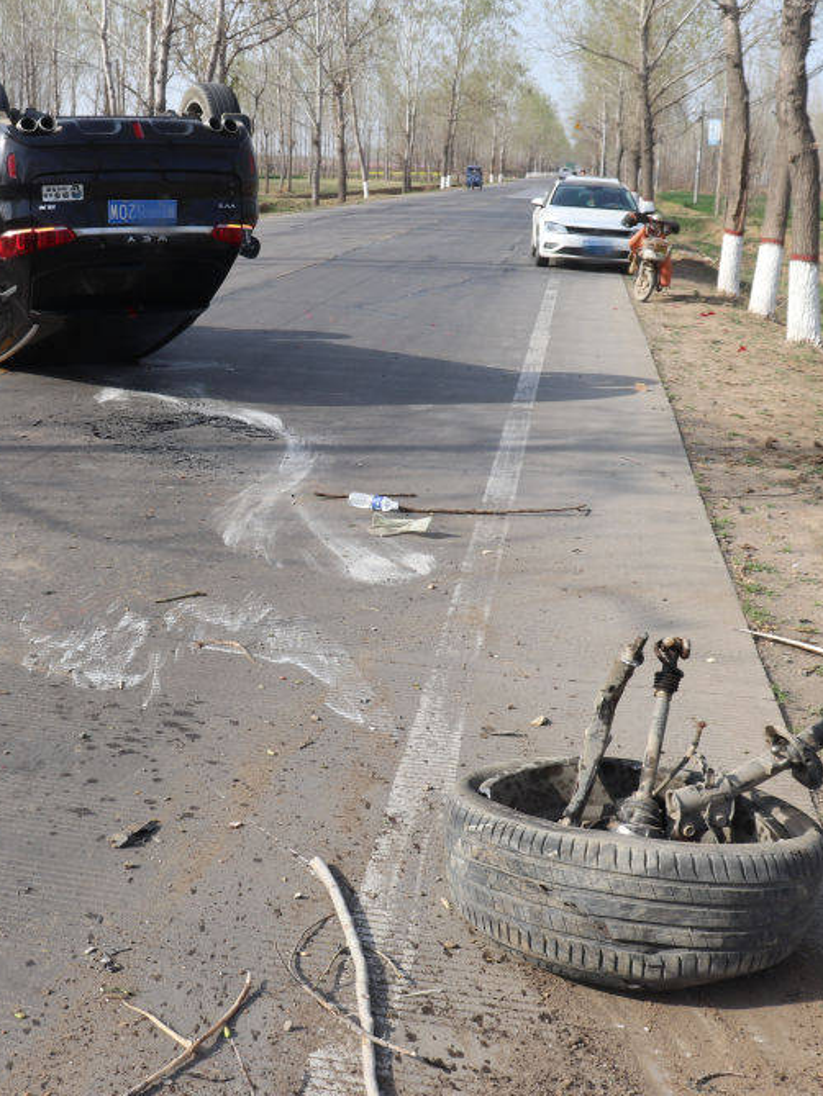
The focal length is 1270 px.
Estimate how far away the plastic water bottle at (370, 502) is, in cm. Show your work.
Edges: (347, 499), (400, 506)
True span ≈ 29.2 cm
Span in pixels = √((400 − 347)² + (506 − 499)²) = 53 px
Depth = focal length × true span ÷ span in pixels = 1270 × 29.2 ÷ 53 = 699.7 cm
